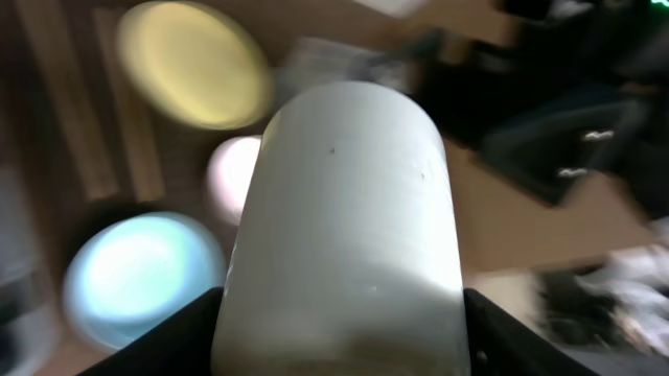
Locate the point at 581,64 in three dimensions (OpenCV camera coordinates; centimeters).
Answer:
(13.1, -6.6, 17.9)

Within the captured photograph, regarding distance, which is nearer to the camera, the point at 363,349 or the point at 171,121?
the point at 363,349

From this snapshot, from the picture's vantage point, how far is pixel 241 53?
508 mm

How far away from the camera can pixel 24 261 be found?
0.216 metres

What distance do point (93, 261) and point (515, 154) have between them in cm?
34.7

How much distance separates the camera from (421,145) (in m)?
0.099

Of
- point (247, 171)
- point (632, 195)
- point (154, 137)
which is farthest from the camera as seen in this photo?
point (247, 171)

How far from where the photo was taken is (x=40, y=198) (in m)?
0.304

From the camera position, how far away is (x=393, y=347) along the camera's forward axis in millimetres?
62

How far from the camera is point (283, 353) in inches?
2.42

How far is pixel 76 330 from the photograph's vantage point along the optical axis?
296 millimetres

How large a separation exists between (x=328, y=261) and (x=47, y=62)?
0.421m

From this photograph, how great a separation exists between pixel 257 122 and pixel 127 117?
0.177 m

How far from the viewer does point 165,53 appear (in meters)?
0.431

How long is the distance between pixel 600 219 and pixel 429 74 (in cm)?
61.7

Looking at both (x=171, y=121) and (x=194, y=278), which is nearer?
(x=194, y=278)

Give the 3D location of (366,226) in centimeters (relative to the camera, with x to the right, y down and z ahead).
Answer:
(0.6, 0.8, 7.5)

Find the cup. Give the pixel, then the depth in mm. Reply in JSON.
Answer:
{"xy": [345, 209], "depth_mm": 77}
